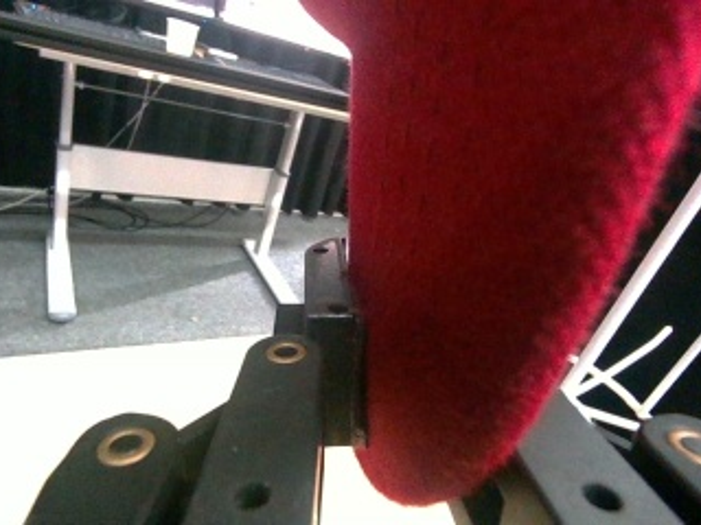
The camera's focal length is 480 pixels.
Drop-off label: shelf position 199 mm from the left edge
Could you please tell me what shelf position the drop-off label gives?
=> The label gives a shelf position of 199 mm from the left edge.
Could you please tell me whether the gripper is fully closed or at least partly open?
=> Partly open
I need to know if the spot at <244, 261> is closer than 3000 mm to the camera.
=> yep
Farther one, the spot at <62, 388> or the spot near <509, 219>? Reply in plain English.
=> I'd go with the spot at <62, 388>.
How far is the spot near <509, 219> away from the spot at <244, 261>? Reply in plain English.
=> The distance is about 1854 mm.
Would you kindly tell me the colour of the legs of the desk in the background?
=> The desk's legs are white.
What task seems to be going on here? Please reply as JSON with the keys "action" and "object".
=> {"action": "gripping or handling", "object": "soft, fuzzy red item"}
